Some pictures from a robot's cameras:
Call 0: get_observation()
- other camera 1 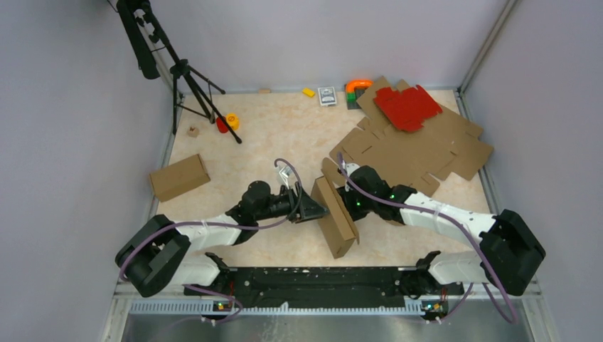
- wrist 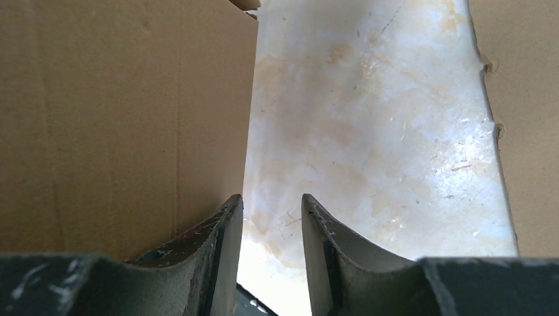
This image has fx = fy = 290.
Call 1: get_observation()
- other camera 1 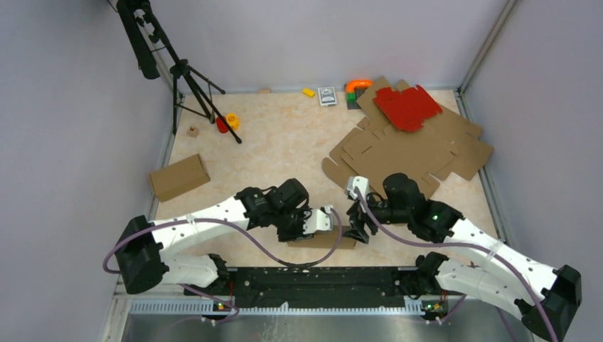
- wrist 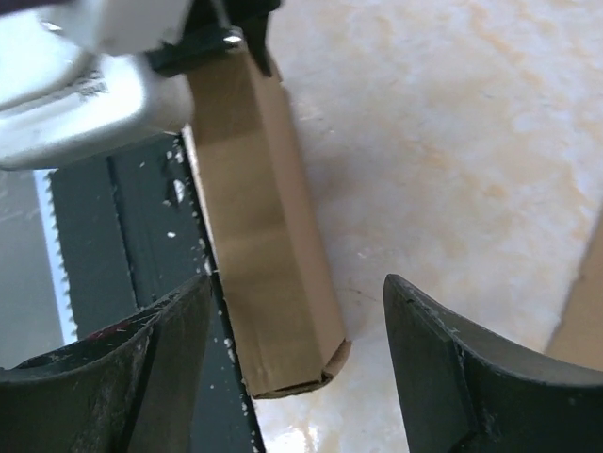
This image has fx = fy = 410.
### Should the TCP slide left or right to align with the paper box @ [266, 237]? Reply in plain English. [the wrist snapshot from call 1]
With respect to the fingers, the paper box @ [266, 237] is located on the left.

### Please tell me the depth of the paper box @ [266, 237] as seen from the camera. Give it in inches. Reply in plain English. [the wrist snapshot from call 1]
The image puts the paper box @ [266, 237] at a depth of 6.3 in.

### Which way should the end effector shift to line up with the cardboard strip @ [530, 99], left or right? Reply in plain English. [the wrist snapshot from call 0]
The lateral correction needed for the cardboard strip @ [530, 99] is to the right.

